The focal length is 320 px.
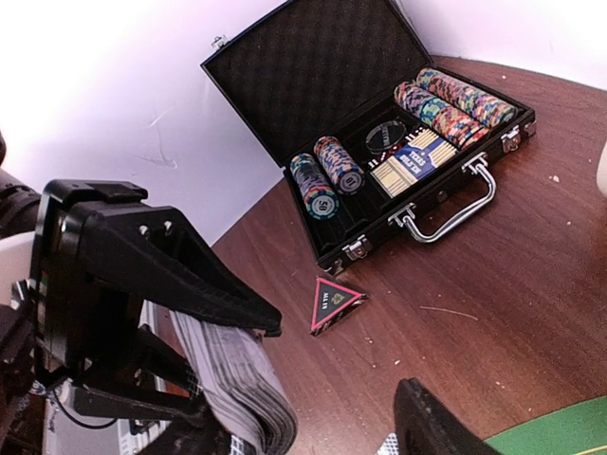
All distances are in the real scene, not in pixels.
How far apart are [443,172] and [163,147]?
439 millimetres

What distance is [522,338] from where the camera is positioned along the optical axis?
0.658 feet

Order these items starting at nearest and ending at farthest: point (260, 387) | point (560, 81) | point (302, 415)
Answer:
1. point (260, 387)
2. point (302, 415)
3. point (560, 81)

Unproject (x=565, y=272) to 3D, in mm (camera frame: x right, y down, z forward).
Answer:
(213, 40, 205)

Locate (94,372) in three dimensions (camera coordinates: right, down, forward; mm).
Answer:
(-95, 66, 112)

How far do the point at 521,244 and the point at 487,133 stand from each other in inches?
4.81

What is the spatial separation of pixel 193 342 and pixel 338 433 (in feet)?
0.701

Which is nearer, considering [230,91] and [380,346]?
[380,346]

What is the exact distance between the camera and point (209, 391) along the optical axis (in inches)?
3.08

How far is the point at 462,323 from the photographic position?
239mm

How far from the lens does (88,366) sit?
11.6 cm

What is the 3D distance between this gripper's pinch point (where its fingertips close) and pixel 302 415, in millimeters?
215

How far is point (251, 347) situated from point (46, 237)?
0.088 meters

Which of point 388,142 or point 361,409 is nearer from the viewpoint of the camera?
point 361,409

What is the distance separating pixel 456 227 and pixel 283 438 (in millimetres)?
269

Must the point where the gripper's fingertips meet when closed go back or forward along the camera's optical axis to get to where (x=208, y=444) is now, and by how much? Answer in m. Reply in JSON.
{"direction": "back", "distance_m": 0.031}

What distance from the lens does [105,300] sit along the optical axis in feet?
0.396

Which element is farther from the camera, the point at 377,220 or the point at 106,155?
the point at 106,155

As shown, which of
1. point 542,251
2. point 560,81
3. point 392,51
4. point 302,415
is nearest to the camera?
point 542,251

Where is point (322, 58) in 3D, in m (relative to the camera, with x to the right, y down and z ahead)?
(0.023, -0.247, 0.436)

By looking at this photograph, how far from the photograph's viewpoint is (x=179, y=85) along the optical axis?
0.466 metres

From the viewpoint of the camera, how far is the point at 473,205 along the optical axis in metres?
0.289

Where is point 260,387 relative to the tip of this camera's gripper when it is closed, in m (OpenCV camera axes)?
(-0.015, -0.008, -0.008)

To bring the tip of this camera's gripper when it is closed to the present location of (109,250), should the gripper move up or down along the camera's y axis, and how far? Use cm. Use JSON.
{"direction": "up", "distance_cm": 4.6}

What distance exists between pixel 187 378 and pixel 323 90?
42.8 cm

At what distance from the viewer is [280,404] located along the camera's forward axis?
8.5cm

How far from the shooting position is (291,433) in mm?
89
